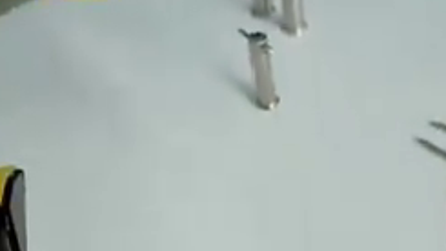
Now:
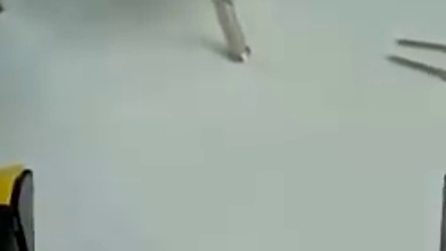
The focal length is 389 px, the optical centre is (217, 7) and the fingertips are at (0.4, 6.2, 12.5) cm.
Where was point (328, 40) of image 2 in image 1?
[360, 106]
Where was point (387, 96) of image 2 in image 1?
[410, 178]
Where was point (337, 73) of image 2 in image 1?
[361, 145]
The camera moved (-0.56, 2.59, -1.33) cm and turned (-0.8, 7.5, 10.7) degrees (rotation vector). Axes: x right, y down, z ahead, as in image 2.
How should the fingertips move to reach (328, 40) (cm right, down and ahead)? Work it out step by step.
Same point in image 1: (360, 106)
Lens distortion: too large to triangulate
Depth ≈ 29.5 cm
Right of the camera ≈ 8.7 cm
Down from the camera ≈ 2.6 cm
Offset = (right, down, depth) - fingertips = (8.7, 2.6, 29.5) - (0.4, 6.2, 12.5) = (8.3, -3.6, 17.0) cm
Would closing now pinch that exact spot? no
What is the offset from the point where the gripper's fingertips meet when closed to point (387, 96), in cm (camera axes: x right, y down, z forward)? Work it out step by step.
Same point in image 1: (410, 178)
Lens distortion: too large to triangulate
Depth ≈ 23.2 cm
Right of the camera ≈ 11.1 cm
Down from the camera ≈ 5.8 cm
Offset = (right, down, depth) - fingertips = (11.1, 5.8, 23.2) - (0.4, 6.2, 12.5) = (10.7, -0.4, 10.7) cm
Would closing now pinch that exact spot? no
